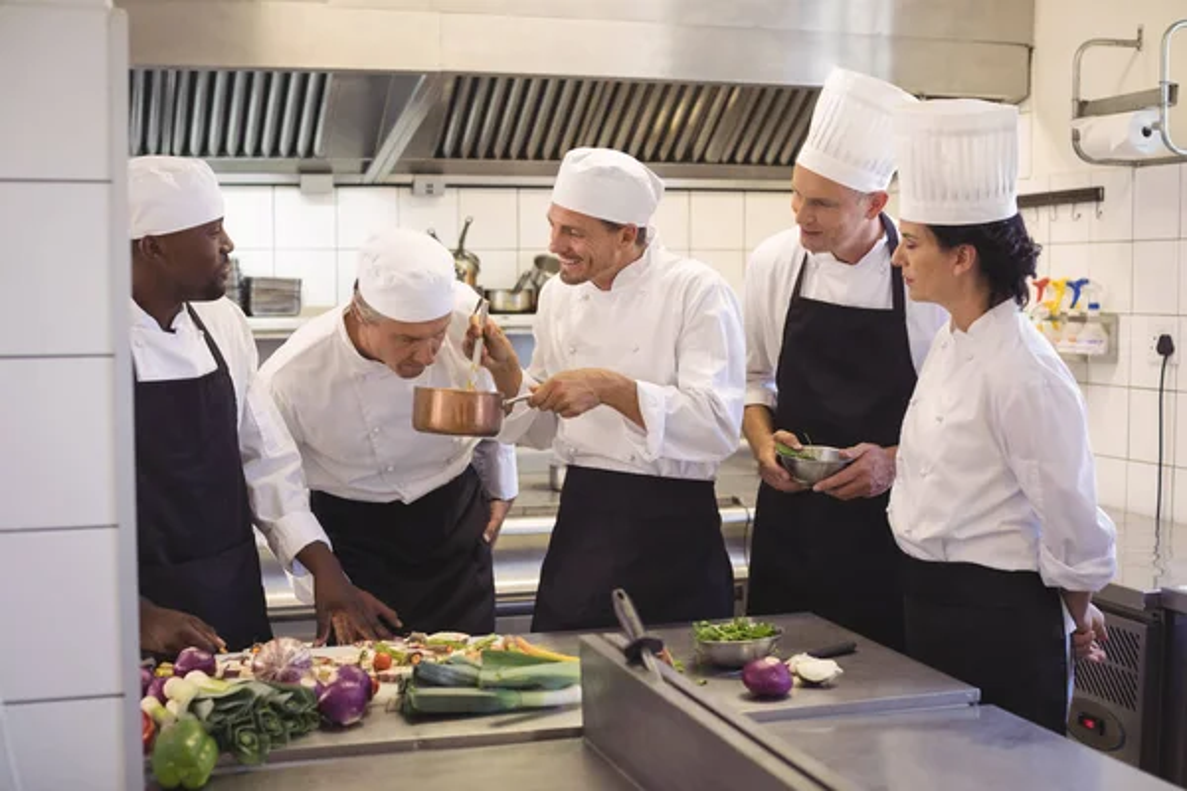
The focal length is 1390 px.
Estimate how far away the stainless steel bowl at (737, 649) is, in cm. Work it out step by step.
Opposite edges: (695, 648), (778, 640)
True span ≈ 13.9 cm
Span in pixels = sqrt((778 - 695)^2 + (648 - 640)^2) = 83 px
Depth = focal length * true span / span in pixels = 1390 * 13.9 / 83 = 232.8 cm
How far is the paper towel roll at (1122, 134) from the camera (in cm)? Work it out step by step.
Opposite edges: (1079, 143), (1160, 132)
True span ≈ 21.5 cm
Span in pixels = sqrt((1160 - 1079)^2 + (143 - 132)^2) = 82 px
Depth = focal length * true span / span in pixels = 1390 * 21.5 / 82 = 364.5 cm
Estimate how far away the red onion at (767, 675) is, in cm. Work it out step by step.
Opposite edges: (741, 678), (793, 678)
True span ≈ 8.0 cm
Span in pixels = 793 - 741 = 52 px
Depth = focal length * true span / span in pixels = 1390 * 8.0 / 52 = 213.8 cm
